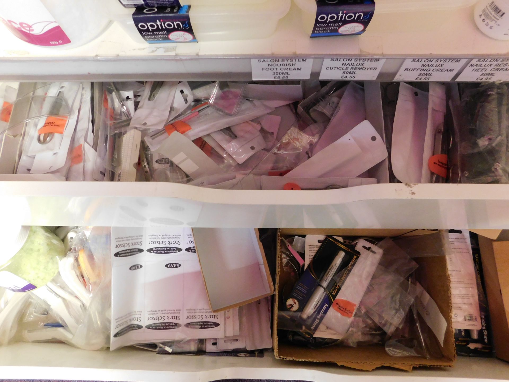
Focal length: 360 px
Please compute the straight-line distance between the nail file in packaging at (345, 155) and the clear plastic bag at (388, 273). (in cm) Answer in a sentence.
In the real scene, the nail file in packaging at (345, 155) and the clear plastic bag at (388, 273) are separated by 26.3cm, point to point.
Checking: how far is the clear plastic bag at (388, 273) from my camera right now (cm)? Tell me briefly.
The depth of the clear plastic bag at (388, 273) is 65.0cm.
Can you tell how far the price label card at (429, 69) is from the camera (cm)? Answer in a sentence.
Relative to the camera, the price label card at (429, 69) sits at a depth of 42.0cm.
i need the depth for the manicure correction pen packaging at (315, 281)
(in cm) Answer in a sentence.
From where the picture was taken, the manicure correction pen packaging at (315, 281) is about 63.2cm away.
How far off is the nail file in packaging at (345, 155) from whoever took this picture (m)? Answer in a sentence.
In camera coordinates, the nail file in packaging at (345, 155) has a depth of 0.522m.
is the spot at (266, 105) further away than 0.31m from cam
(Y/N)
Y
